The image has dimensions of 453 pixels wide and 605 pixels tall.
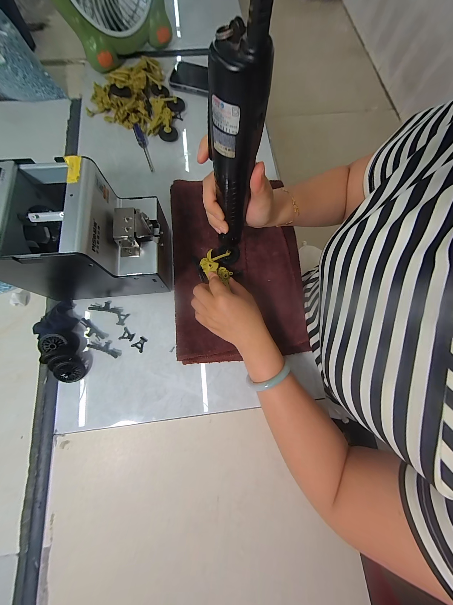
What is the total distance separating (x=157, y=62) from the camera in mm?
484

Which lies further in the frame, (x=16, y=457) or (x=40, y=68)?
(x=40, y=68)

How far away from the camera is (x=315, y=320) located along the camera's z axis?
1.025 ft

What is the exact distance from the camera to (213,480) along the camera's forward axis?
0.280m

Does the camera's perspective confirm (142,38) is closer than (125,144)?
No

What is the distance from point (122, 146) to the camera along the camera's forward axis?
0.439 metres

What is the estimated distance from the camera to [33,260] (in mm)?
211

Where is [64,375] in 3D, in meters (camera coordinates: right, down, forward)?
(-0.237, 0.107, 0.299)

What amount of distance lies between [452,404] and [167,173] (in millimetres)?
510

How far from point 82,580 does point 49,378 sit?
25.1cm

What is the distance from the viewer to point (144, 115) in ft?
1.431

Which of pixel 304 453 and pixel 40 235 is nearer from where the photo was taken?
pixel 304 453

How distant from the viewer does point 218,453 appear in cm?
29.0

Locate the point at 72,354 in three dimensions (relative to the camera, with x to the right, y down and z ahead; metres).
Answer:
(-0.224, 0.075, 0.296)

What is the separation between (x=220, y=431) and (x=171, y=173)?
0.479m

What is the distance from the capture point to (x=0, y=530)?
26.0 cm

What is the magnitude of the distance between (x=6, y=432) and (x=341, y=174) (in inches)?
24.85

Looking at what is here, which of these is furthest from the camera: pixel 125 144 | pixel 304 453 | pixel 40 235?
pixel 125 144

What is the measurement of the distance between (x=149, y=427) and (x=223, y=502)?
14.0cm

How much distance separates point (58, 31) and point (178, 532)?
116.5 centimetres

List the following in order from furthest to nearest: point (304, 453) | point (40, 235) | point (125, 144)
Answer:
point (125, 144)
point (40, 235)
point (304, 453)

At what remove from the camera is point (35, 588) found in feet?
0.817

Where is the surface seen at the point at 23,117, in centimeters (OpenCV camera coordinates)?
(-45.1, -41.0, 45.2)
